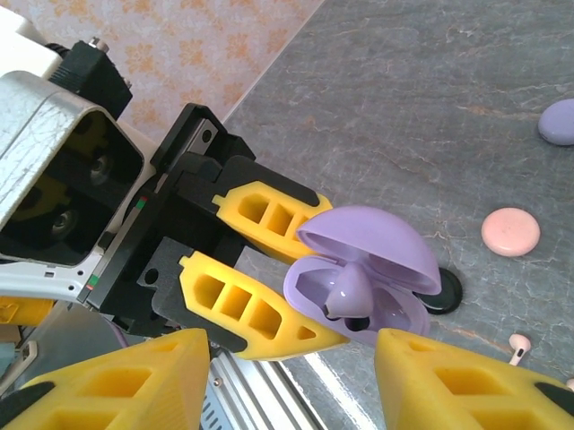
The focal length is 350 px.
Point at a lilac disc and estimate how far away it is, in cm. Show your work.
Pixel: (560, 120)
Edges: (555, 102), (555, 144)
Size in pixels = 144 - 102 = 42 px
Actual size ≈ 4.5 cm
Depth = focal length × actual size / size in pixels = 350 × 4.5 / 42 = 37.5 cm
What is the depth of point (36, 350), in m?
0.702
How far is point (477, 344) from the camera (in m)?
0.335
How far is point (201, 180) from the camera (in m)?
0.149
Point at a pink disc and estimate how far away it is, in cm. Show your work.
Pixel: (511, 231)
Edges: (510, 208), (510, 256)
Size in pixels = 256 - 208 = 48 px
Actual size ≈ 4.8 cm
Depth = focal length × actual size / size in pixels = 350 × 4.8 / 48 = 35.0 cm
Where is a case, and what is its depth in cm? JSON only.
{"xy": [377, 233], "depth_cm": 10.9}
